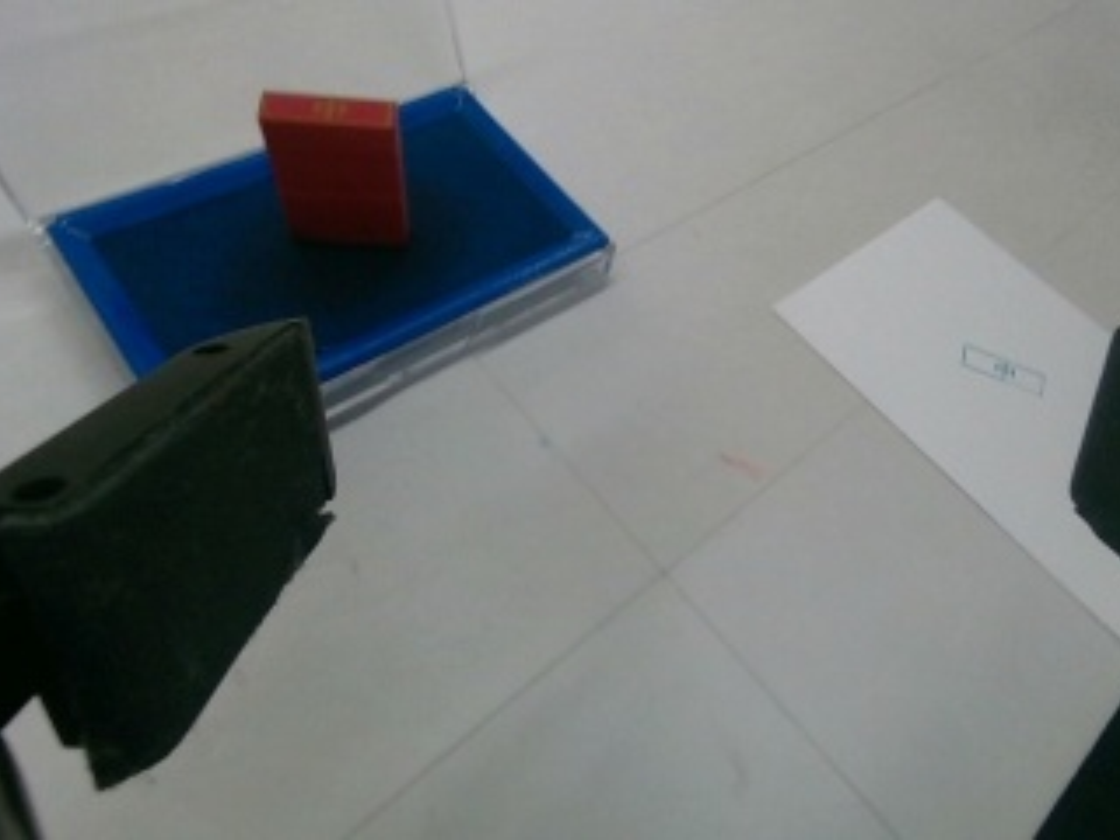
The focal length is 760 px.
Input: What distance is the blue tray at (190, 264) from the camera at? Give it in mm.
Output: 207 millimeters
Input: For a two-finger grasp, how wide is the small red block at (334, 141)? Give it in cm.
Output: 3.3 centimeters
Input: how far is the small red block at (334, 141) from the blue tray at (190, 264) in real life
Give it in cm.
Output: 5.6 centimeters
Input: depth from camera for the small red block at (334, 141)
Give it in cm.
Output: 19.2 centimeters
